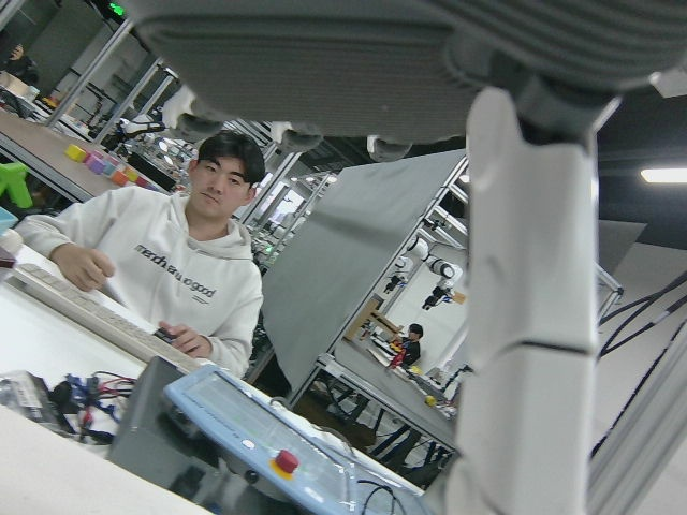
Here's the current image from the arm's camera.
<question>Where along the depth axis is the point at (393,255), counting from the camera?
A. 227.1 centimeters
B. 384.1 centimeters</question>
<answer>A.</answer>
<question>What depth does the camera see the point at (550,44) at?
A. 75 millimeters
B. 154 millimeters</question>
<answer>A.</answer>
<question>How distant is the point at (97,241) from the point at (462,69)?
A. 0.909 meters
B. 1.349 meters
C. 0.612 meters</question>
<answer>B.</answer>
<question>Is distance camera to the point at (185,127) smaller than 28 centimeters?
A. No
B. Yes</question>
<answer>B.</answer>
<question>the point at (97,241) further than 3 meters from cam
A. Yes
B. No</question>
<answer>B.</answer>
